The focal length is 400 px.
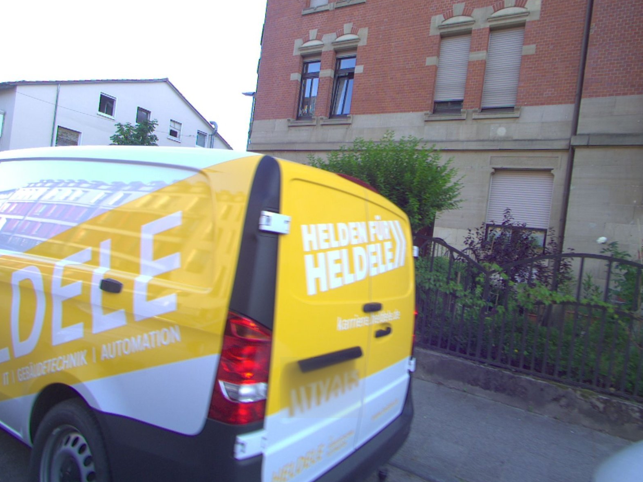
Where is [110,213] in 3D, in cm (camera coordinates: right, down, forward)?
(-100, -12, 201)

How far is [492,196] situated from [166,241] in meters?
10.1

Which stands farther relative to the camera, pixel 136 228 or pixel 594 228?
pixel 594 228

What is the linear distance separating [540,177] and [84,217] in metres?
10.2

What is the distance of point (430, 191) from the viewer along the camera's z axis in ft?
15.8

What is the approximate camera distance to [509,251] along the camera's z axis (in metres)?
6.17

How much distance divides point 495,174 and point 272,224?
33.5ft

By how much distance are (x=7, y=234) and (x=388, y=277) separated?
2.18m

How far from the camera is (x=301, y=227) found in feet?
5.51

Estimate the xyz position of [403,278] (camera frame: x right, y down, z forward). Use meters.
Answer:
(0.52, 0.23, 2.50)

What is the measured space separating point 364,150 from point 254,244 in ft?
12.4

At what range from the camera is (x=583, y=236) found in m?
8.64

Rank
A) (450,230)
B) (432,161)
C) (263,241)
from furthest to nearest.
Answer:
(450,230)
(432,161)
(263,241)

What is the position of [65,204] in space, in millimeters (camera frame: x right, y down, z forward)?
(-1323, -180, 2205)

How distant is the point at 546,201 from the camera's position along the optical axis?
9.56 meters

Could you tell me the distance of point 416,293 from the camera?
8.88ft

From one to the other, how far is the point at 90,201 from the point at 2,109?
2990 centimetres

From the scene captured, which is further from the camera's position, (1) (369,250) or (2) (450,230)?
(2) (450,230)

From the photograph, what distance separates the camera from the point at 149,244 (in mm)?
1693

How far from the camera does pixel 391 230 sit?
7.99ft

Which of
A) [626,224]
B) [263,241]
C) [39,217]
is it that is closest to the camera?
[263,241]

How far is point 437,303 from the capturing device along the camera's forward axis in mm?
4690
